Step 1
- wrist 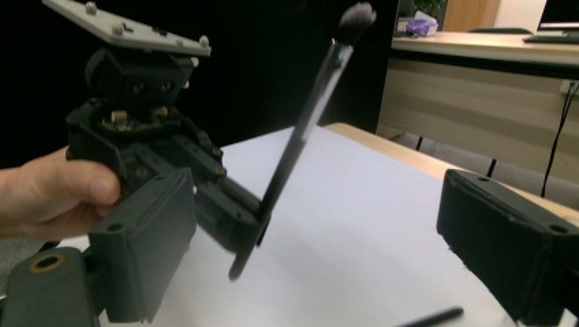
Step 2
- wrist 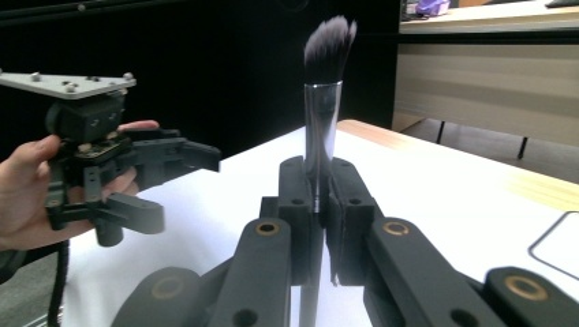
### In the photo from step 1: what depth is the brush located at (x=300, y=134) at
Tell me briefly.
It's about 12.2 centimeters away.

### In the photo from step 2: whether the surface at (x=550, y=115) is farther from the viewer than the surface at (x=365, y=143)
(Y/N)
Y.

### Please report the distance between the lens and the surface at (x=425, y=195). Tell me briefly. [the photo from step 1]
It's 41.5 centimeters away.

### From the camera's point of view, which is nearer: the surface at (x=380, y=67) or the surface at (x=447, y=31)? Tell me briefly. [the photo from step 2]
Should be the surface at (x=447, y=31).

